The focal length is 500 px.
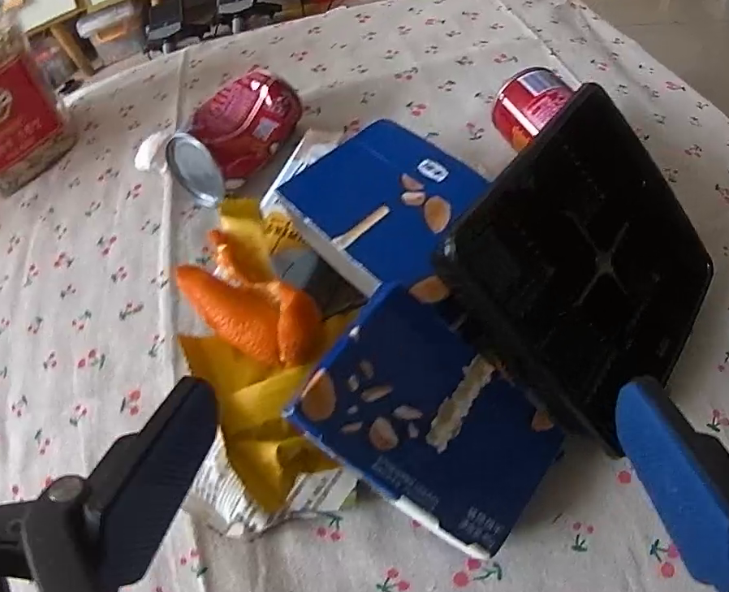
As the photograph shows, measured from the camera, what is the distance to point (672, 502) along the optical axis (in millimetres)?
76

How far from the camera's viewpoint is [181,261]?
0.885ft

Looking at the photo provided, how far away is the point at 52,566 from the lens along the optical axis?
0.177 feet

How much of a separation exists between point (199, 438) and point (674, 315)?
0.192 meters

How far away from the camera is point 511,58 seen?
0.341 meters

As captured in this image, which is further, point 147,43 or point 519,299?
point 147,43

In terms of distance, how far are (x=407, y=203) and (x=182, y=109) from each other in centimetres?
24.3

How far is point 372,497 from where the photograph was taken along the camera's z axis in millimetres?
193

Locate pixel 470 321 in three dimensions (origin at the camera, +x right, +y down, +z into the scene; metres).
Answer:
(0.038, 0.009, 0.177)

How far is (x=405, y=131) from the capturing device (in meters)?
0.228

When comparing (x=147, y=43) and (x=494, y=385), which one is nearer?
(x=494, y=385)

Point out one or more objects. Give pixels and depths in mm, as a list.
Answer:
- black plastic tray (582, 261): 173 mm
- yellow wrapper (248, 416): 174 mm
- red label (2, 114): 290 mm
- blue box (428, 430): 161 mm
- can lid (197, 167): 282 mm

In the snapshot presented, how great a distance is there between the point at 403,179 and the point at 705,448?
16.8 centimetres

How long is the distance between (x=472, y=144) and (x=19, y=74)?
0.338 meters

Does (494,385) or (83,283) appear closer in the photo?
(494,385)

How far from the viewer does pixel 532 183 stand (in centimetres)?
16.1

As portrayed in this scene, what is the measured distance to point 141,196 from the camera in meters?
0.303

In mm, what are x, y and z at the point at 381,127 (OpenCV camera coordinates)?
(8, -81, 231)
